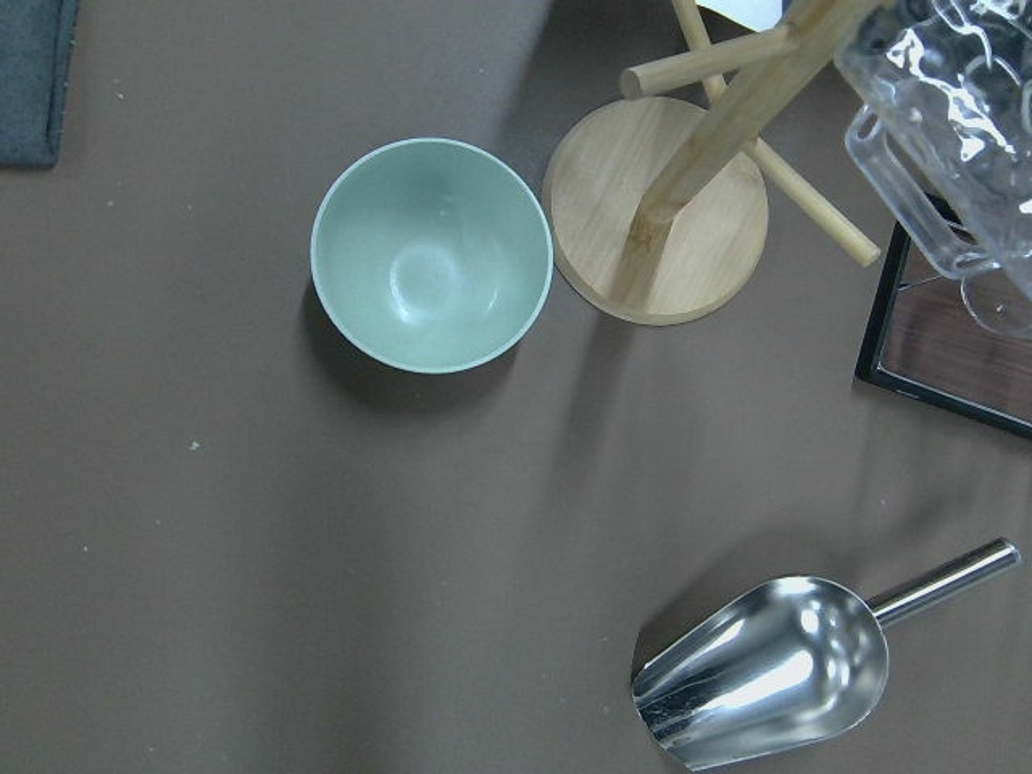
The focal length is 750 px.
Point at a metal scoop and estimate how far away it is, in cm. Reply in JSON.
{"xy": [766, 668], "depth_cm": 45.2}
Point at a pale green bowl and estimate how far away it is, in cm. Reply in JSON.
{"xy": [429, 258], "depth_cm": 46.2}
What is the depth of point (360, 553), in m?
0.45
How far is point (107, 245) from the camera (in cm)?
45.0
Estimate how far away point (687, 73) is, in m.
0.24
